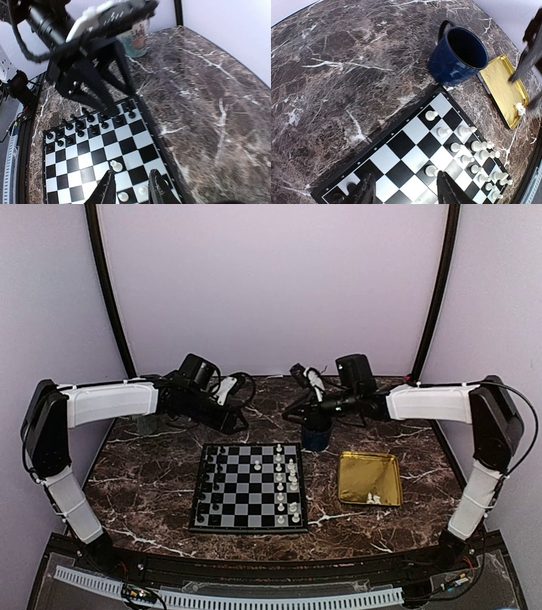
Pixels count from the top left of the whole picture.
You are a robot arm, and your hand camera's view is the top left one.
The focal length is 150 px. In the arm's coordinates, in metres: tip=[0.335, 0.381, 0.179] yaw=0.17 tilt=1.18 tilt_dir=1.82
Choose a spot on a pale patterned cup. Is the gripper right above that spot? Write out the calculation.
Pale patterned cup: at (137, 40)
Where the gripper would land: (152, 195)
Gap right in the picture ≈ 0.000 m
Gap up in the picture ≈ 0.427 m
Picture right, in the arm's axes = (cos(yaw), sin(yaw)) = (cos(0.17), sin(0.17)) = (0.986, 0.169)
Picture up, in the arm's axes = (-sin(yaw), cos(yaw)) = (-0.169, 0.986)
Move = gap right × picture right + gap up × picture up = 0.000 × (0.986, 0.169) + 0.427 × (-0.169, 0.986) = (-0.072, 0.421) m
Target = tip + move = (0.335, 0.381) + (-0.072, 0.421) = (0.263, 0.802) m
Distance to move = √((-0.072)² + 0.421²) = 0.427 m
Lined up (within 0.02 m)? 0.427 ≥ 0.02, so no
